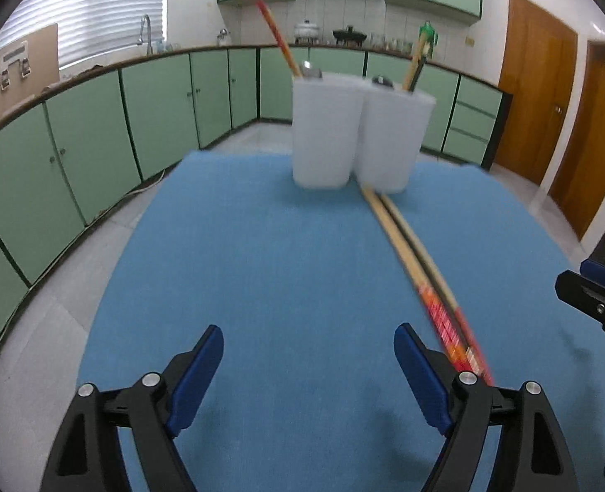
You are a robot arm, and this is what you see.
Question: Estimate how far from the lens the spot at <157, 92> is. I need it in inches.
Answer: 42.0 inches

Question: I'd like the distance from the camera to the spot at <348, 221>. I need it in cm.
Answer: 24.4 centimetres

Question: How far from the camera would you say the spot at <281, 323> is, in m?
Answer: 0.162 metres

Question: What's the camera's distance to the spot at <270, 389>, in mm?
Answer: 129 millimetres

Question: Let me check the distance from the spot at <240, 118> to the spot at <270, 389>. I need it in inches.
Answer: 87.3 inches

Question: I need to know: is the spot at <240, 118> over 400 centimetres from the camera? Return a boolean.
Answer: false

